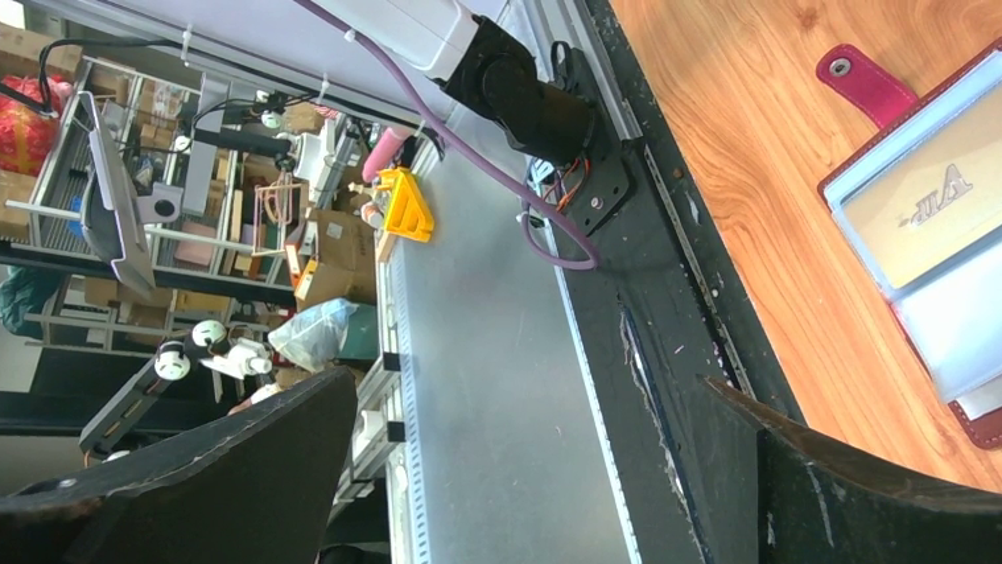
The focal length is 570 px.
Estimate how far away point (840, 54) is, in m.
0.280
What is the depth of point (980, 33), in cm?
26.6
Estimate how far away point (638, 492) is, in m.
0.400
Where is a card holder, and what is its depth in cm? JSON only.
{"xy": [1001, 309], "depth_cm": 23.0}
